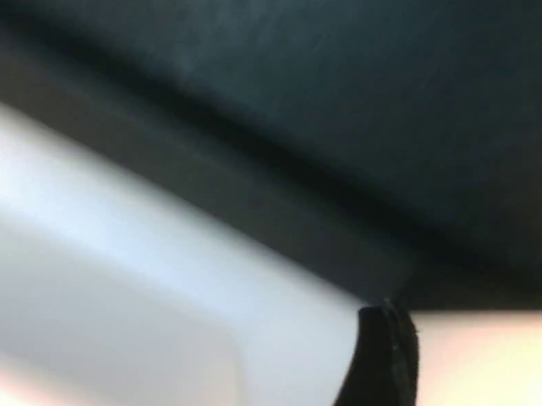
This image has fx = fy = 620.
camera-to-spot at pixel 44,192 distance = 22.9 centimetres.
camera-to-spot at pixel 81,380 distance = 23.7 centimetres.
the spot at pixel 444,393 z-depth = 22.7 centimetres.
the spot at pixel 122,57 depth (from camera) = 20.6 centimetres.
the spot at pixel 460,333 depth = 22.2 centimetres.
the spot at pixel 500,252 z distance from camera = 20.8 centimetres.
the spot at pixel 16,217 distance from lens = 23.1 centimetres.
